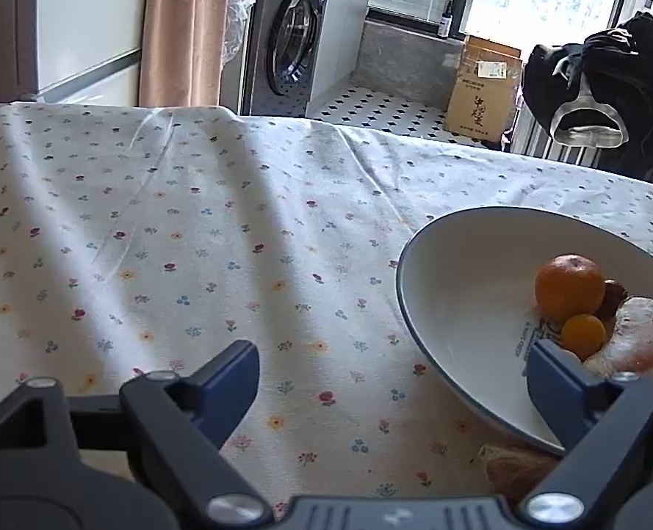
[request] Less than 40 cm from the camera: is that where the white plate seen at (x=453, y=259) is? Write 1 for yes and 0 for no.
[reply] 1
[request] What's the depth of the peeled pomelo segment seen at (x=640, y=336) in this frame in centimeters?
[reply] 27.5
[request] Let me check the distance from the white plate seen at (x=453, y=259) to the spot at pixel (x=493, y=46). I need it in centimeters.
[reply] 238.8
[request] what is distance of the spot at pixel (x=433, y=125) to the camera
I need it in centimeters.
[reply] 252.2
